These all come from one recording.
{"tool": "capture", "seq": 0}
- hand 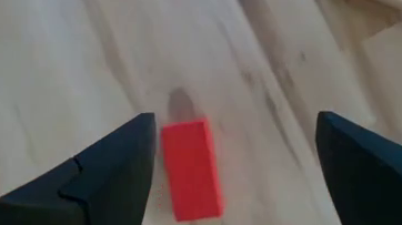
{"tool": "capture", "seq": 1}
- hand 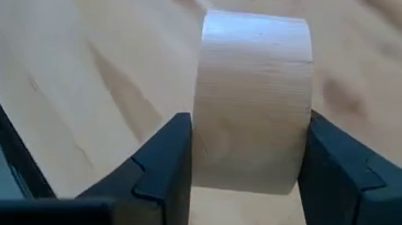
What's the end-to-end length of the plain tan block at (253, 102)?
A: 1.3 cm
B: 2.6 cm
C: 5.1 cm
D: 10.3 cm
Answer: C
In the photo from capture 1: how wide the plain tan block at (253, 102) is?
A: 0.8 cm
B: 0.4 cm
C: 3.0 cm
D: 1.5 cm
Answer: C
